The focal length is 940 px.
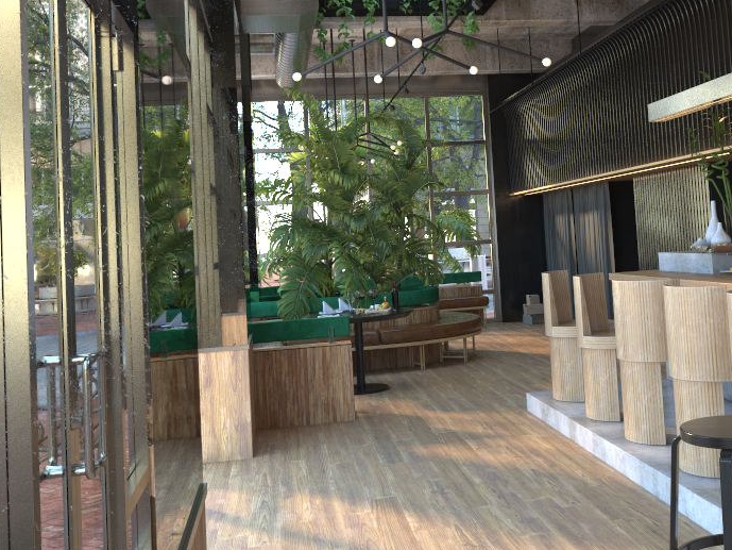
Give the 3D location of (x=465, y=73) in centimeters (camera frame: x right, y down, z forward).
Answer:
(155, -316, 1458)

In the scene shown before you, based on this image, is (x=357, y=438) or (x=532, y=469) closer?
(x=532, y=469)

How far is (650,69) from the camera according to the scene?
29.7 ft

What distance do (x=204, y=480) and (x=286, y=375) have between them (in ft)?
5.41

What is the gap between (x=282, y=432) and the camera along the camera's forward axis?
768 cm

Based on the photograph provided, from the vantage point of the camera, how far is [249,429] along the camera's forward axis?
685cm

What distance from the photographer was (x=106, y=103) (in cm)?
185

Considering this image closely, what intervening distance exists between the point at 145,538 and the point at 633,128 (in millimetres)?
8656

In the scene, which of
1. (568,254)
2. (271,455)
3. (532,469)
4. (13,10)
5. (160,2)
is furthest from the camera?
(568,254)

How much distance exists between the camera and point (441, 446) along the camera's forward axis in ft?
22.0

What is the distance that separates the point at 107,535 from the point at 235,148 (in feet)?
16.8

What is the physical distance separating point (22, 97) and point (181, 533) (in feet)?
3.44

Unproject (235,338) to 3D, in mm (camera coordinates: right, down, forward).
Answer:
(-894, 431, 6826)

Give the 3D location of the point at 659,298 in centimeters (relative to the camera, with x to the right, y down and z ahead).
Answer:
(172, 15, 545)

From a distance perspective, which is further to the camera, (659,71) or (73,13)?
(659,71)

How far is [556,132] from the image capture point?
12.5 metres

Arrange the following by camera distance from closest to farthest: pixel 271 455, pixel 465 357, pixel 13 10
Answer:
pixel 13 10
pixel 271 455
pixel 465 357

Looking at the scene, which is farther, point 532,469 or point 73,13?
point 532,469

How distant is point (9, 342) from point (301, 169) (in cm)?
1330

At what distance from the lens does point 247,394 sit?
22.4 feet

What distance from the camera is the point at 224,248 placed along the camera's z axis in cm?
680

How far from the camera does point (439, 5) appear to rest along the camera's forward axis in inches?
415

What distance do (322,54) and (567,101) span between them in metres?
3.46
